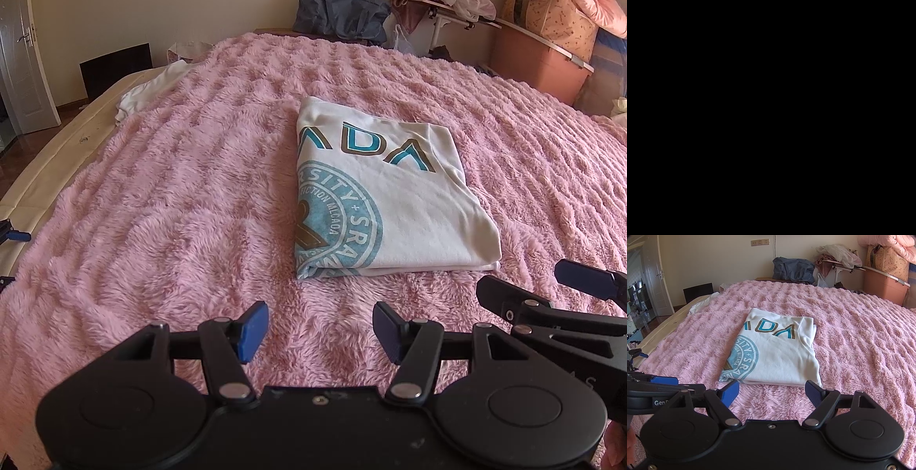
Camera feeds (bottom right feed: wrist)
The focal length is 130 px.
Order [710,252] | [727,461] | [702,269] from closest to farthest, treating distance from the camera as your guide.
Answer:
[727,461] < [710,252] < [702,269]

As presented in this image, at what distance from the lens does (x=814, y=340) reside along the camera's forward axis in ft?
1.40

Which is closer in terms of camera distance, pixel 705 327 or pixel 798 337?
pixel 798 337

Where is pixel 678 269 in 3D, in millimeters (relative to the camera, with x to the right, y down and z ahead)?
(-1766, -1554, 1707)

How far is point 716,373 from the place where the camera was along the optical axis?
1.117ft

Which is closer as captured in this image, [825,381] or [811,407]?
[811,407]

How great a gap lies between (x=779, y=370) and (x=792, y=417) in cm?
11.4

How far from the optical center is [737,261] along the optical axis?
1625 mm

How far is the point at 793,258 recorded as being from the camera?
147.8 cm

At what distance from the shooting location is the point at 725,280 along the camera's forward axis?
72.87 inches

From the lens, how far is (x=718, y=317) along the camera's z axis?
1.847 feet

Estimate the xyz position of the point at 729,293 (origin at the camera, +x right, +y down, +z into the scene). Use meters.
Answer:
(-0.273, -0.374, 0.784)

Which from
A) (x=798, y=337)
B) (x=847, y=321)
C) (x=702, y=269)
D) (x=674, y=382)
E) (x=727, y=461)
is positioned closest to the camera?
(x=727, y=461)

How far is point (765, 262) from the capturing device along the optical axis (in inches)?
62.84

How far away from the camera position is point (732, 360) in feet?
1.13

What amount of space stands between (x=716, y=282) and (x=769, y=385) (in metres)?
2.19

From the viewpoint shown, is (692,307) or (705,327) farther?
(692,307)

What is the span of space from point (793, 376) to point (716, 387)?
18.5cm

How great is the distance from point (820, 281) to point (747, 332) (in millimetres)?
1509

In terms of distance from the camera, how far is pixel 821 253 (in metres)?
1.23

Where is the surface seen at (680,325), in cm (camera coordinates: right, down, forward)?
(-47.3, -13.4, 56.6)

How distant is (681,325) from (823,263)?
171.5 centimetres

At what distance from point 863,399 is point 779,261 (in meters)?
1.72
